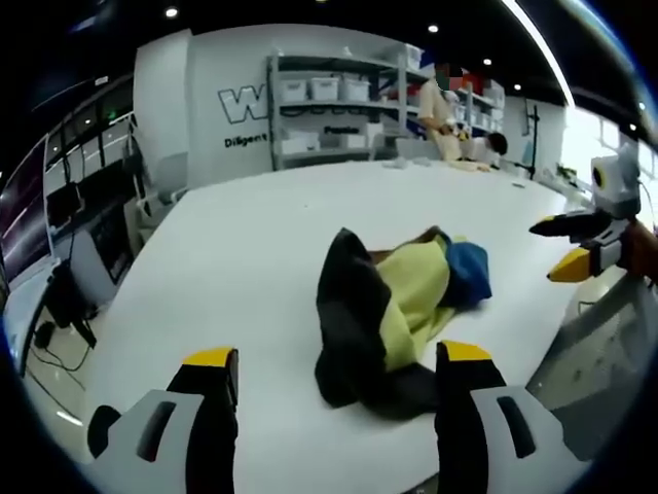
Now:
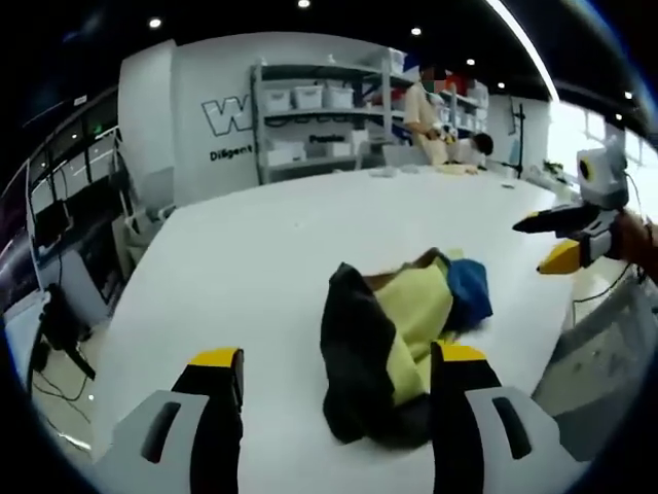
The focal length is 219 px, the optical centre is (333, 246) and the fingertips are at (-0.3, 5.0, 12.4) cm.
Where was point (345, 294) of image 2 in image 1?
[344, 259]
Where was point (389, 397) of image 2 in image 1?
[381, 361]
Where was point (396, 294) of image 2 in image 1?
[395, 266]
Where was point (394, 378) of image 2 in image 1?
[386, 341]
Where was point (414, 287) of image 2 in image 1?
[414, 260]
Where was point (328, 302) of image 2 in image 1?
[326, 264]
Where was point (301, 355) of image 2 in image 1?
[298, 323]
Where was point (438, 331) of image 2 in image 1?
[435, 304]
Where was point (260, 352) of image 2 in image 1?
[258, 326]
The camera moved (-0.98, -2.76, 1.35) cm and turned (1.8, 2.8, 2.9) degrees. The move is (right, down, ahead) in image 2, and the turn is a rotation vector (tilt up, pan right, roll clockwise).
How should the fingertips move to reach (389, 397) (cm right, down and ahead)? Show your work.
Match in image 1: (381, 361)
Lens distortion: too large to triangulate
Estimated depth ≈ 15.1 cm
Right of the camera ≈ 4.8 cm
Down from the camera ≈ 12.9 cm
From the fingertips = (right, down, depth) − fingertips = (4.8, 12.9, 15.1) − (-0.3, 5.0, 12.4) = (5.1, 7.9, 2.7) cm
Would closing now pinch that exact spot? no
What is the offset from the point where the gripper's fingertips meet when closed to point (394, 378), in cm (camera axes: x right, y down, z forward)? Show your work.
Match in image 1: (386, 341)
Lens distortion: too large to triangulate
Estimated depth ≈ 15.9 cm
Right of the camera ≈ 5.2 cm
Down from the camera ≈ 11.3 cm
From the fingertips = (right, down, depth) − fingertips = (5.2, 11.3, 15.9) − (-0.3, 5.0, 12.4) = (5.5, 6.3, 3.5) cm
Would closing now pinch that exact spot? no
